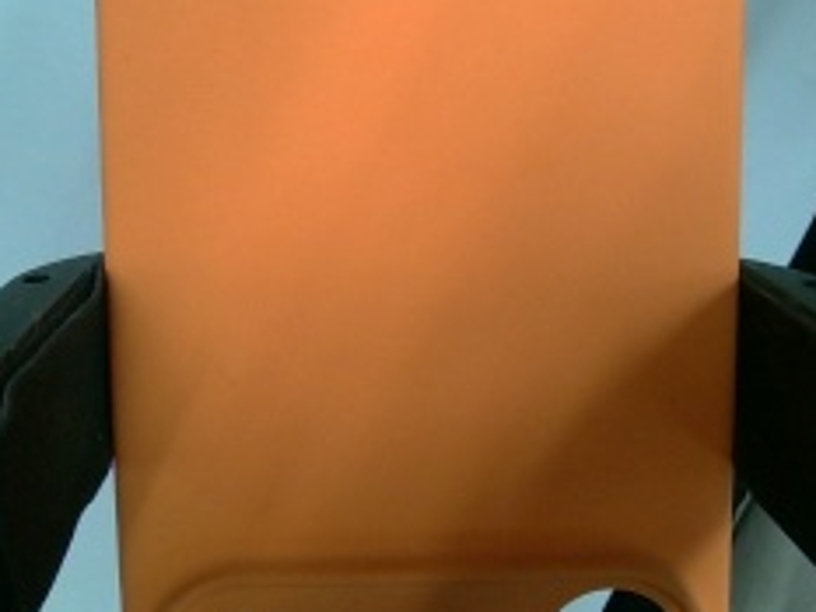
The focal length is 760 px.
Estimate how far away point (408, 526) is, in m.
0.09
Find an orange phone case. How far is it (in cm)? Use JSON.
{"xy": [422, 64], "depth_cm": 8.7}
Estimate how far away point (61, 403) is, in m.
0.08
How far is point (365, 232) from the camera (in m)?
0.09
